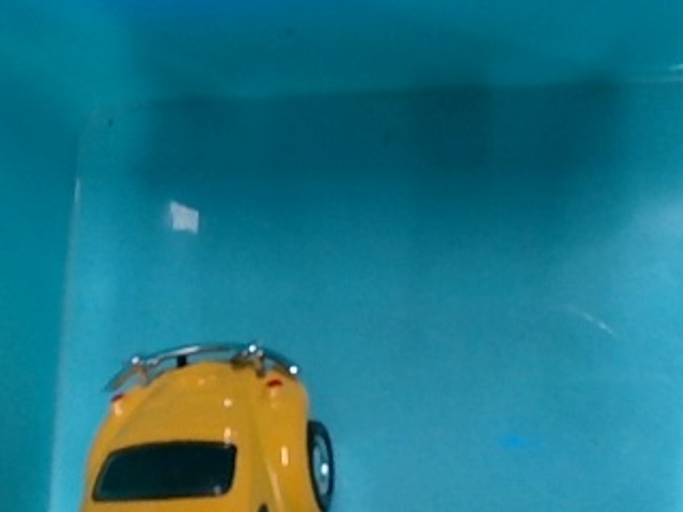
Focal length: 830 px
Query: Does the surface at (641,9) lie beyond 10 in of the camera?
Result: no
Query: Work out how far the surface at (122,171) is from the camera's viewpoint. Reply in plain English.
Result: Measured from the camera, the surface at (122,171) is 7.3 in away.
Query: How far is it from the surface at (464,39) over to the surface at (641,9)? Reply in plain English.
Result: The distance of the surface at (464,39) from the surface at (641,9) is about 1.2 in.
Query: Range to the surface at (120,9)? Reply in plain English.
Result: In this image, the depth of the surface at (120,9) is roughly 6.0 in.
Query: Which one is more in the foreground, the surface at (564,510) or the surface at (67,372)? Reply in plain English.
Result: Between the surface at (67,372) and the surface at (564,510), the nearer to the camera turns out to be the surface at (564,510).
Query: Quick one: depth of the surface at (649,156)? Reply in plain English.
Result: In camera coordinates, the surface at (649,156) has a depth of 6.4 in.
